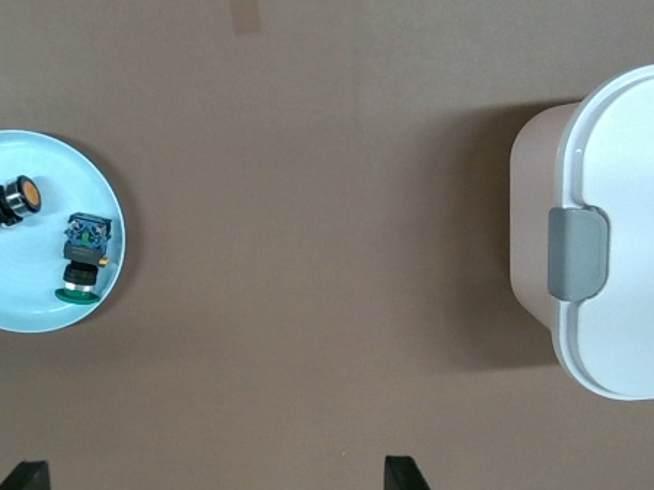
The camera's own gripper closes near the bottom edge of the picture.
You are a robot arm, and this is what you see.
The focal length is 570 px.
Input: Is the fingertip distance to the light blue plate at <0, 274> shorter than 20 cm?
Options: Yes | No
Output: No
